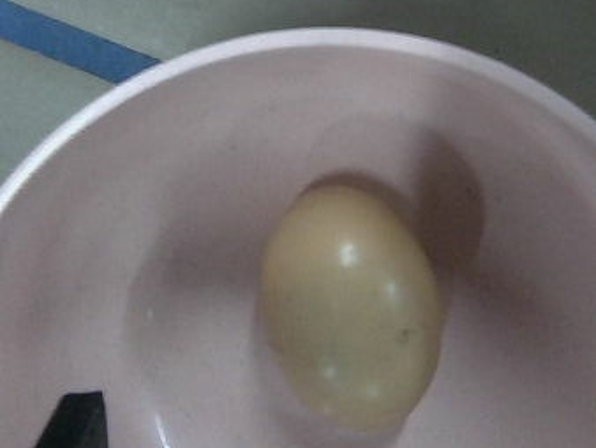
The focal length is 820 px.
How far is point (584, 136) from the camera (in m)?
0.15
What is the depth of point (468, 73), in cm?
14.8
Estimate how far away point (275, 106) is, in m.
0.19
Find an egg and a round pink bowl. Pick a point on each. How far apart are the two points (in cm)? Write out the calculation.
Egg: at (350, 300), depth ≈ 18.1 cm
Round pink bowl: at (103, 274), depth ≈ 19.8 cm
Difference in the image plane ≈ 5.9 cm
Depth difference = 19.8 − 18.1 = 1.7 cm
Straight-line distance = √(difference in the image plane² + depth difference²) = √(5.9² + 1.7²) = 6.1 cm
